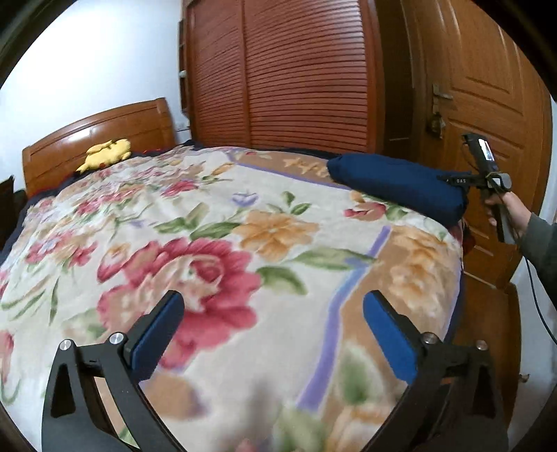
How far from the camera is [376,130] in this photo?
23.02 inches

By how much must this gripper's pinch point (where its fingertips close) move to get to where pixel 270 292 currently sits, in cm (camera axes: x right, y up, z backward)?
(-0.1, -4.1, -13.8)

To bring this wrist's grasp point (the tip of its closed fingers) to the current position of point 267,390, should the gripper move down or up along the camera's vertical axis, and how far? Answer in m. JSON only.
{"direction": "down", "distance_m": 0.106}

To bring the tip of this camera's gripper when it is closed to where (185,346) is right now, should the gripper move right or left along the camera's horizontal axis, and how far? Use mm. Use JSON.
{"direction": "left", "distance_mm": 96}

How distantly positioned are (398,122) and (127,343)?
3.166 feet

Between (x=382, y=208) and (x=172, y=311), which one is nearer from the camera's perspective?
(x=172, y=311)

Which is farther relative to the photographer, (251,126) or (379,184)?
(251,126)

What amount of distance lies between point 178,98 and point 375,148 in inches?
70.98

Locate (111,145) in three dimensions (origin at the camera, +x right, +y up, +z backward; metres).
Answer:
(-1.172, 0.647, -1.158)

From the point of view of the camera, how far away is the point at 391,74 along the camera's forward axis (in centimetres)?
53.3

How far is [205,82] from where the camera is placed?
3.759 ft

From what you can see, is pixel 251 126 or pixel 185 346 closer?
pixel 185 346

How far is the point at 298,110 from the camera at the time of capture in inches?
30.02

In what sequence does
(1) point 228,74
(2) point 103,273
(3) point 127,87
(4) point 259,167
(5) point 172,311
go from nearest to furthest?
(5) point 172,311 → (2) point 103,273 → (4) point 259,167 → (1) point 228,74 → (3) point 127,87

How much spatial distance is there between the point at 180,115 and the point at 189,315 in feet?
6.514

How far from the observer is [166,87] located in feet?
4.714

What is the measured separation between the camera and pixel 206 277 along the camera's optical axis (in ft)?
1.001

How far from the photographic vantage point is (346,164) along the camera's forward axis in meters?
0.495

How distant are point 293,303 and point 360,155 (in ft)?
1.427

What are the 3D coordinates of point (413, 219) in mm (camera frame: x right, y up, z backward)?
(264, 27, -337)

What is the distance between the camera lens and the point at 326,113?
686mm

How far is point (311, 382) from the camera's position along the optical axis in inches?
6.18

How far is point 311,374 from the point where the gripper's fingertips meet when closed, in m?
0.107

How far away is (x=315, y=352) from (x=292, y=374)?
3.3 centimetres

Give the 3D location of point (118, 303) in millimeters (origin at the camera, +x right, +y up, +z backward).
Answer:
(-233, -106, -254)

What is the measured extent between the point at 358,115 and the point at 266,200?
45.4cm

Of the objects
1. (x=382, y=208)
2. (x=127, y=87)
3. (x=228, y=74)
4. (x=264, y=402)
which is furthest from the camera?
(x=127, y=87)
